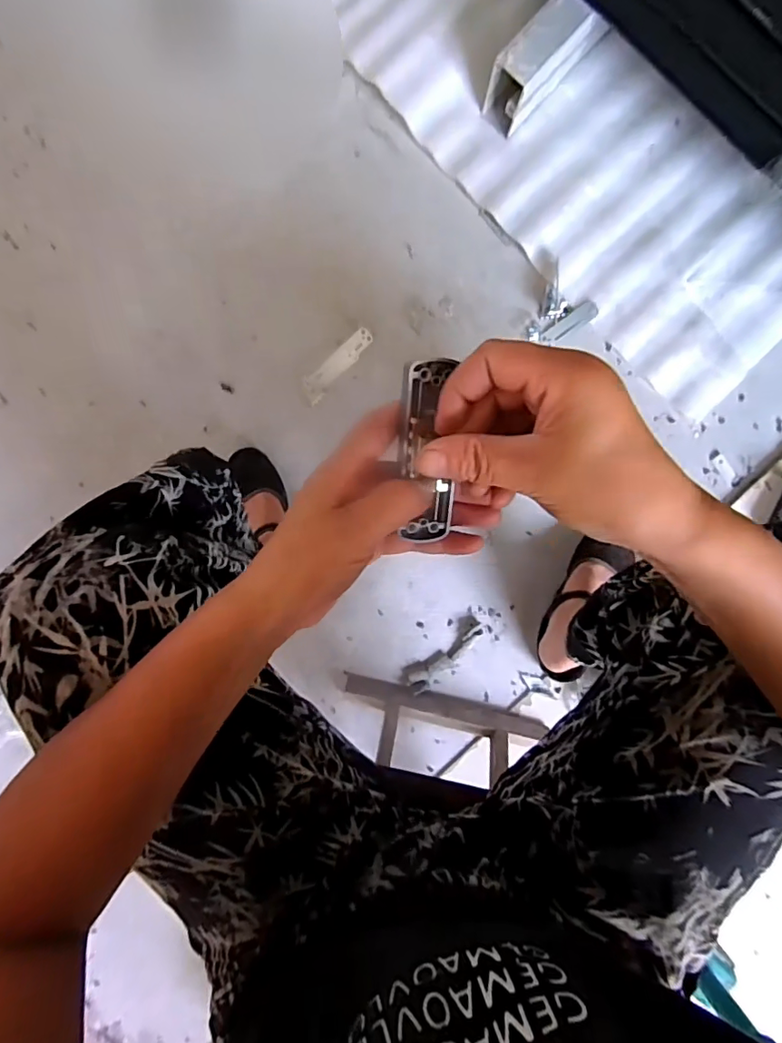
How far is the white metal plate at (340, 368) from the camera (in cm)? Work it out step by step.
Edge pixels: (369, 330), (306, 395)
Physical size ≈ 13.8 cm
Size in pixels = sqrt((369 - 306)^2 + (395 - 330)^2) = 91 px
Focal length ≈ 520 px
Distance = focal length * physical size / size in pixels = 520 * 13.8 / 91 = 78.9 cm
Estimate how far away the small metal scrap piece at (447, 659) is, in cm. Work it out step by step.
Edge pixels: (405, 686), (483, 632)
Physical size ≈ 14.6 cm
Size in pixels = sqrt((483 - 405)^2 + (686 - 632)^2) = 95 px
Distance = focal length * physical size / size in pixels = 520 * 14.6 / 95 = 79.9 cm
